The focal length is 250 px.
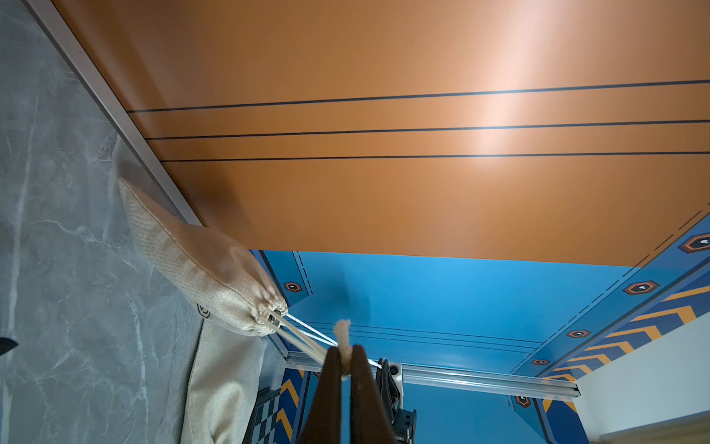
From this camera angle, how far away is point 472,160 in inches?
12.79

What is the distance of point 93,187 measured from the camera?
0.278 m

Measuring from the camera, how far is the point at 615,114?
0.267m

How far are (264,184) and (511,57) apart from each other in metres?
0.344

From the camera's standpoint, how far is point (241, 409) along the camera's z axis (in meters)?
0.431

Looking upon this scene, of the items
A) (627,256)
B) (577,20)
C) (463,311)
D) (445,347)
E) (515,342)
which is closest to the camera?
(577,20)

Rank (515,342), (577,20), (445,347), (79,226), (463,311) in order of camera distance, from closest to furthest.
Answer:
(577,20), (79,226), (463,311), (515,342), (445,347)

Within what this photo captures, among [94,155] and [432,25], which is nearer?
[432,25]

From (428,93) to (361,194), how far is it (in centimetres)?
16.0

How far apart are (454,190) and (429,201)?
0.038 m

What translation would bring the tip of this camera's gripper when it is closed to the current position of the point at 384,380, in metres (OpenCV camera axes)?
(0.065, 0.213, 0.334)

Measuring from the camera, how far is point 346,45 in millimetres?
254

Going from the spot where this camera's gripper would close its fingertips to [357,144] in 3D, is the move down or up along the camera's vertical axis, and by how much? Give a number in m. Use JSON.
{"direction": "up", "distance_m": 0.141}

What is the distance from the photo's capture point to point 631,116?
0.876 feet

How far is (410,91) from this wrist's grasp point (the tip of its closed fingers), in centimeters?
26.6

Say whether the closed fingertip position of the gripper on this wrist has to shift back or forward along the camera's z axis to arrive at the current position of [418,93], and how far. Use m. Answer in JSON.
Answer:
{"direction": "forward", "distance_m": 0.181}

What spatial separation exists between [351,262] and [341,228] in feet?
0.329

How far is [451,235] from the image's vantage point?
1.387ft

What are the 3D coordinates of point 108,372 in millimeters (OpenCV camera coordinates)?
(-286, 173, 298)

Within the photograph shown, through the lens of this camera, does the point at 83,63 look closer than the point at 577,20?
No

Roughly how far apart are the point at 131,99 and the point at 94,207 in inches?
5.48

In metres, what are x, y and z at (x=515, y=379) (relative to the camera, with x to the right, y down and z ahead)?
(0.550, 0.492, 0.812)

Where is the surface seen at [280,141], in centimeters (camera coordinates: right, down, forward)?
(-9.1, -9.8, 33.9)

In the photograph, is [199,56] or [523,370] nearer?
[199,56]

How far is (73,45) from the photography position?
0.262 m

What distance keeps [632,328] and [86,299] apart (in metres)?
0.958

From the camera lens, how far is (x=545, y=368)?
0.753 meters
